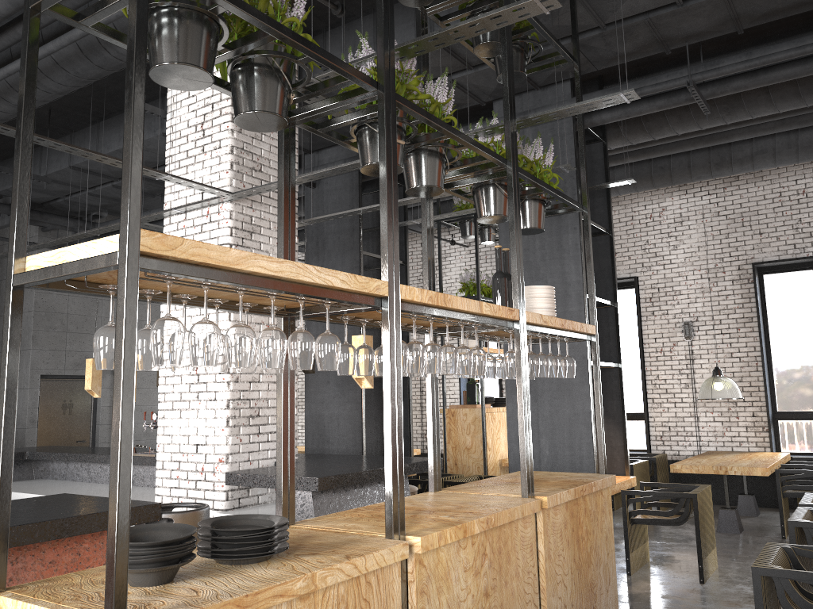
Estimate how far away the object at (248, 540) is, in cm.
240.1
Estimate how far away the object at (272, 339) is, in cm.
285.0
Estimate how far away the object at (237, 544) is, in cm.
239.8
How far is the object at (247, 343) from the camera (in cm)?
272.9
